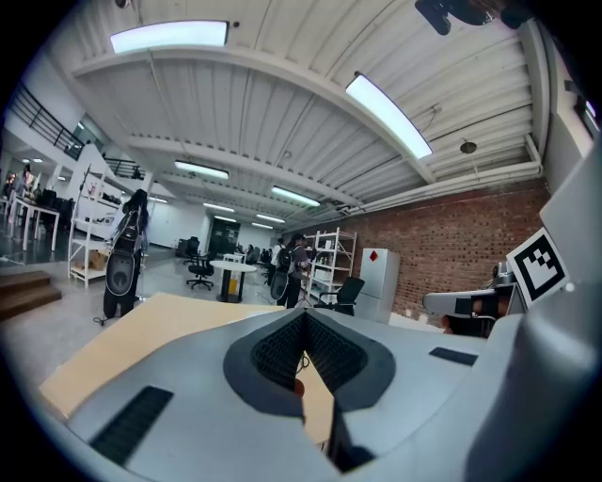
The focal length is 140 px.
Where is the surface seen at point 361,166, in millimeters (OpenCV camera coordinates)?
(1003, -1271, 2208)

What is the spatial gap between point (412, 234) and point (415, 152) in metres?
1.555

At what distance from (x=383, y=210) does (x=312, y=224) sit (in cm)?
293.8

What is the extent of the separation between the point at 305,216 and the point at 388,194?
9.676ft

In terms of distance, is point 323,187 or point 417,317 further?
point 323,187

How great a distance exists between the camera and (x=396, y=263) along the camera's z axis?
227.7 centimetres

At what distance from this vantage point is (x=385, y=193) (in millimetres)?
2923

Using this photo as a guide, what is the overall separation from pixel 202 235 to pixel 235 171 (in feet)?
10.466

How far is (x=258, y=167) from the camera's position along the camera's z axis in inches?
97.31

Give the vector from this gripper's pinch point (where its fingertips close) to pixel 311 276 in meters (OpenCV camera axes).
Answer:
(0.212, 0.985, 3.760)

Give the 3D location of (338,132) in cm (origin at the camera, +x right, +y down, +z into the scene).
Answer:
(45.4, -142.3, 159.6)

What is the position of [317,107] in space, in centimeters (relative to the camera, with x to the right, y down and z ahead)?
(15.4, -150.4, 127.3)

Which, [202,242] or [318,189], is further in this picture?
[202,242]

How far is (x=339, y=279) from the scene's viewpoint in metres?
3.599

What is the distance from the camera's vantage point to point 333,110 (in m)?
1.276

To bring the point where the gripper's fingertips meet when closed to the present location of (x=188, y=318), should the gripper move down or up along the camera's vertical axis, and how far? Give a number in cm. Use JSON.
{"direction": "down", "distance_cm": 39.9}

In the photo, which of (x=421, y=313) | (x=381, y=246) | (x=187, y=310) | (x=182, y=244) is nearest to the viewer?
(x=187, y=310)

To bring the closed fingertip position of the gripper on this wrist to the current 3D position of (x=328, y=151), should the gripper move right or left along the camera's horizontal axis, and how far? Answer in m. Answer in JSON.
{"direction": "right", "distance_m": 0.383}

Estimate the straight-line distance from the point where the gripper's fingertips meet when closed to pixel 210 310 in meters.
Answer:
1.023

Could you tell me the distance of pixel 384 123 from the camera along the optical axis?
3.534ft

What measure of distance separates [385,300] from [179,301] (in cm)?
267.1

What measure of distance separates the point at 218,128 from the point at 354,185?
9.054 feet

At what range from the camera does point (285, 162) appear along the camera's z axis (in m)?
2.471

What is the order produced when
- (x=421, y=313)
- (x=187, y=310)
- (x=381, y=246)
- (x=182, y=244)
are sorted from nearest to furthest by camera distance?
1. (x=187, y=310)
2. (x=421, y=313)
3. (x=381, y=246)
4. (x=182, y=244)

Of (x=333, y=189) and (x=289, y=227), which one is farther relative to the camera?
(x=289, y=227)

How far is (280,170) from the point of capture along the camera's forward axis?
265.8 cm

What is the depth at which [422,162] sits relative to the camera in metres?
1.512
